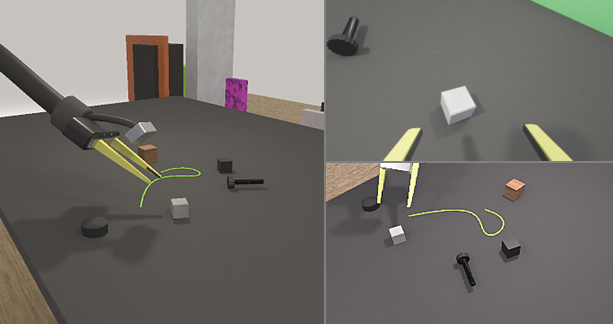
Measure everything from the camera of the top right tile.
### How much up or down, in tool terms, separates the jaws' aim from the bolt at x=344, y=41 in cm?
5.0 cm up in the tool frame.

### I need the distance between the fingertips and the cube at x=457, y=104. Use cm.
Close to 5.6 cm.

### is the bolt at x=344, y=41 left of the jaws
yes

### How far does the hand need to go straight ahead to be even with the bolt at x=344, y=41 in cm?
About 10.7 cm.

